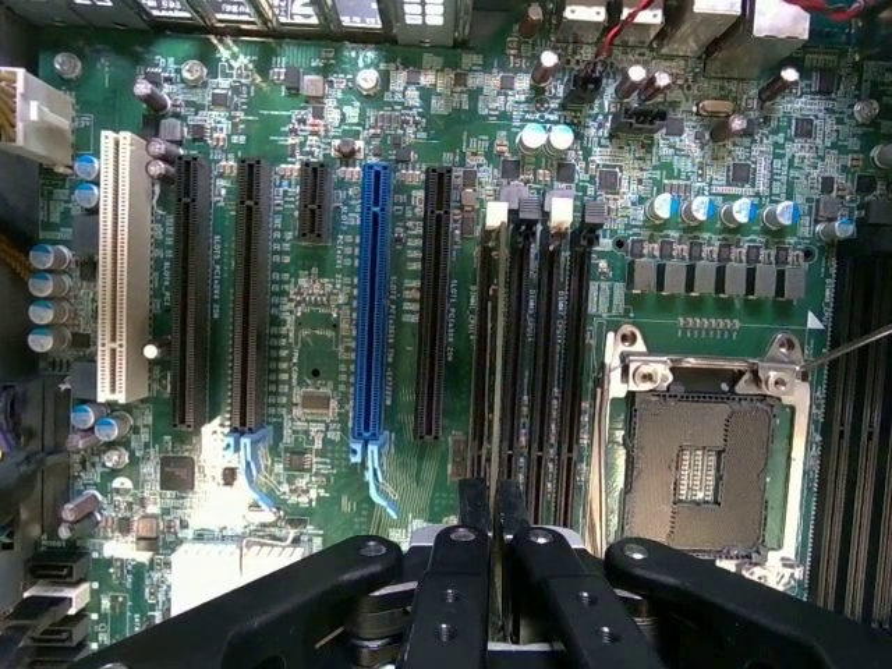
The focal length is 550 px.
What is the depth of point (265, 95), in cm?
18.1
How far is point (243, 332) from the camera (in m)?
0.177
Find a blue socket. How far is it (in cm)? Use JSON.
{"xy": [371, 305], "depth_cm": 17.9}
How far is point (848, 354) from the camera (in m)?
0.189
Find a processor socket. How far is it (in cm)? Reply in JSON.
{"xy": [696, 467], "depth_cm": 19.1}
